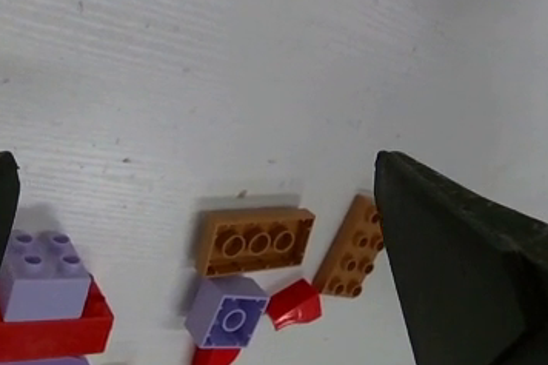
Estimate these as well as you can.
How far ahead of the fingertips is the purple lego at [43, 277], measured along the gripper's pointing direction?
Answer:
About 12mm, forward only.
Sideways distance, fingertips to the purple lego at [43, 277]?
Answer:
61mm left to line up with the purple lego at [43, 277].
